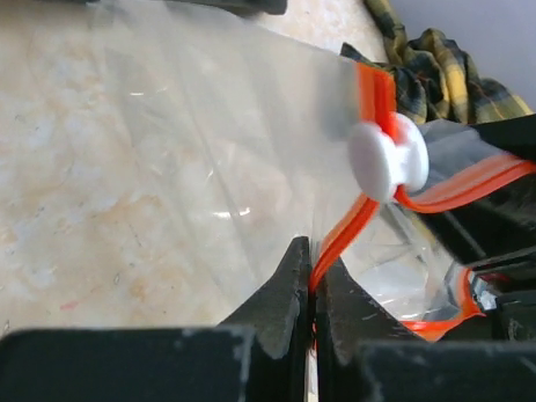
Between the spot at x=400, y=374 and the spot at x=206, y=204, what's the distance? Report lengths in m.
0.313 meters
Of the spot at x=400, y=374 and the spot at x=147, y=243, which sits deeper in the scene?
The spot at x=147, y=243
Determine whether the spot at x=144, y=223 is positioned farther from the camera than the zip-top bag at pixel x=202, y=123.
No
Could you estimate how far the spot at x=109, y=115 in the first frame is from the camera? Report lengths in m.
0.311 meters
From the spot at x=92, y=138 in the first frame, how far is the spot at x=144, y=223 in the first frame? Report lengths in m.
0.063 meters
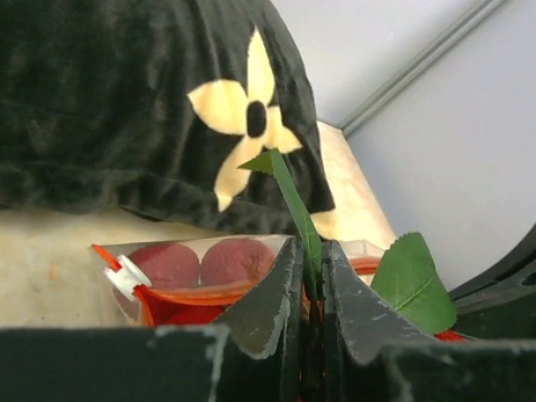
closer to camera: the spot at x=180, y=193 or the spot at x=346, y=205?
The spot at x=180, y=193
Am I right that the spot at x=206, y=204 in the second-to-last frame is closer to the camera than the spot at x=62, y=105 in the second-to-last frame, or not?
No
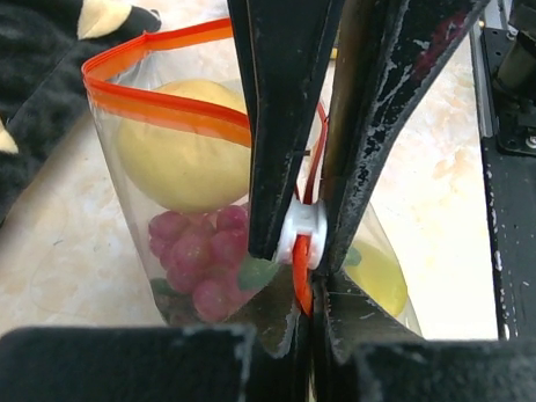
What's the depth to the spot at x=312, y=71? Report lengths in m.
0.073 meters
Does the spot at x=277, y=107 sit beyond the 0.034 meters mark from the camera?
Yes
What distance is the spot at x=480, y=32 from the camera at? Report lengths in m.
0.542 meters
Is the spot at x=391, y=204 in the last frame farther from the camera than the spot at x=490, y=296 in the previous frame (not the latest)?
Yes
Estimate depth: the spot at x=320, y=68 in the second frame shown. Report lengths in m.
0.835 meters
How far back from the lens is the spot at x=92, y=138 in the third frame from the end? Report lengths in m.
0.298 meters
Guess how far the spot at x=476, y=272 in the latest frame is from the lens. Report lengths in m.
0.373 meters
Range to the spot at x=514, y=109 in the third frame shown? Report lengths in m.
0.461 meters
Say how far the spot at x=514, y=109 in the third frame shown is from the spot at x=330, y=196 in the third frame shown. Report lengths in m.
0.457 meters
